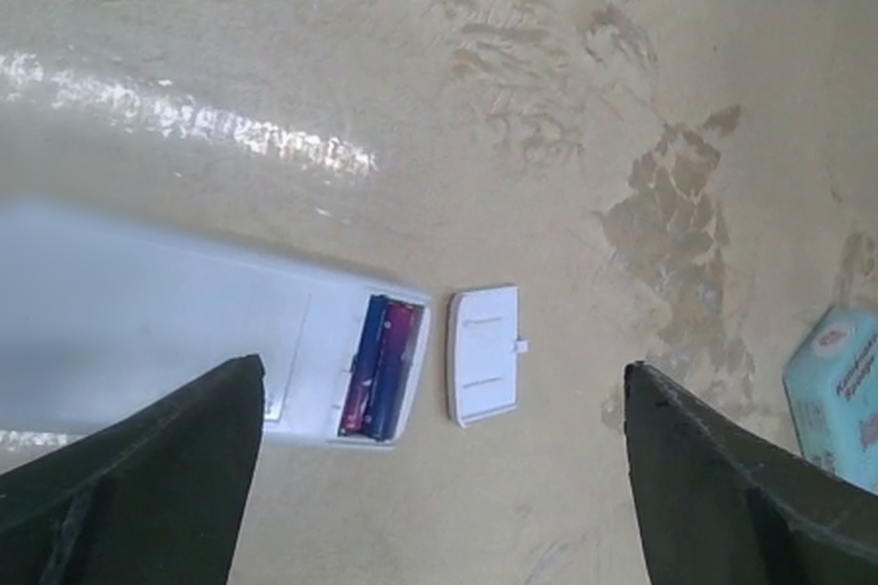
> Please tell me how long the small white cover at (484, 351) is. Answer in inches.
A ruler laid along the small white cover at (484, 351) would read about 2.0 in.
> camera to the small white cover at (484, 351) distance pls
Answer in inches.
The small white cover at (484, 351) is at a depth of 11.2 in.
